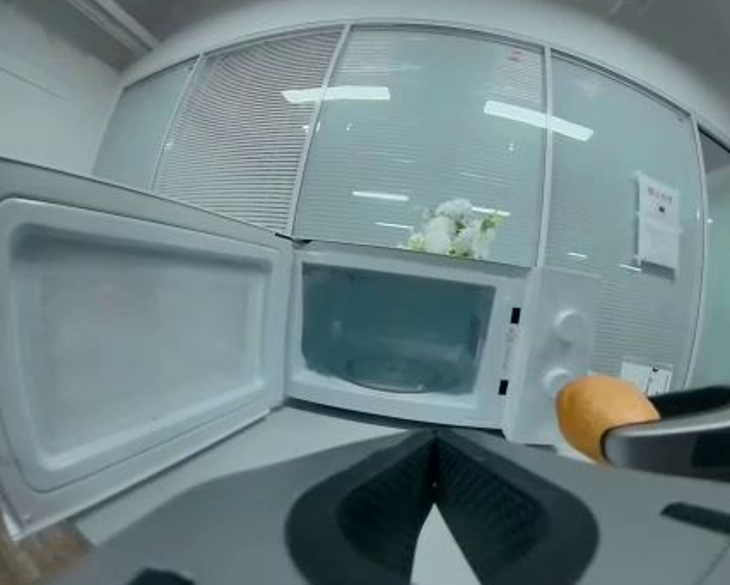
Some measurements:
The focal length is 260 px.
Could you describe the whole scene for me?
A white microwave stands with its door wide open in front of a glass partition with blinds behind it. White flowers show above the microwave, and a rounded orange-brown object is held by a gripper on the right. The dark jaws of another gripper reach in from the bottom of the view.
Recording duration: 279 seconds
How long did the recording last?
The recording lasted 279 seconds.
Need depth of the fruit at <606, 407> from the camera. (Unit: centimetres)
roughly 11.1 centimetres
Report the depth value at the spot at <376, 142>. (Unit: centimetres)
roughly 107.0 centimetres
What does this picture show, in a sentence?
It shows a robot's view of an open, empty white microwave, with a gripper holding a rounded orange-brown object nearby.
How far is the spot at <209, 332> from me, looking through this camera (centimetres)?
roughly 27.0 centimetres
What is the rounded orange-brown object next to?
It is next to the control panel of the microwave, at the tip of a gripper.
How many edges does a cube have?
Twelve edges
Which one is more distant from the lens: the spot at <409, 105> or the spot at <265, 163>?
the spot at <265, 163>
